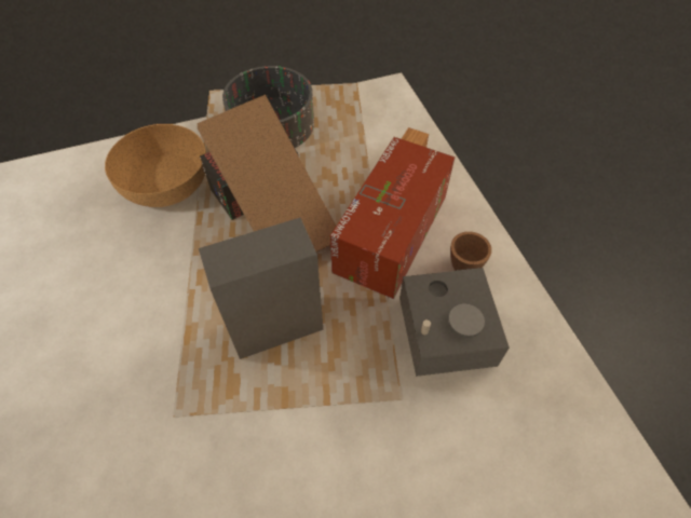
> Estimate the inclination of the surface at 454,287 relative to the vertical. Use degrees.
89 deg
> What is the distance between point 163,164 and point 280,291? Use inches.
16 in
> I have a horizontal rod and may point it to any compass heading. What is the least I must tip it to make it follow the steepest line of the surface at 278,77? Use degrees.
90 deg
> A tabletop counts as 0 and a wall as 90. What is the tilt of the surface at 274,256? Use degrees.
0 deg
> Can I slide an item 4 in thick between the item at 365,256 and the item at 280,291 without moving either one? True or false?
false
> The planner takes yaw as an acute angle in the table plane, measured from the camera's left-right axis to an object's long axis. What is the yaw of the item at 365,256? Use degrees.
64 deg
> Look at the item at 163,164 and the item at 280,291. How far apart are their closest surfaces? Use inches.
8 in
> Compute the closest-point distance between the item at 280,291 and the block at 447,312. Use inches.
4 in
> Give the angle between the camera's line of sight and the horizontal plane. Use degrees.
56 deg
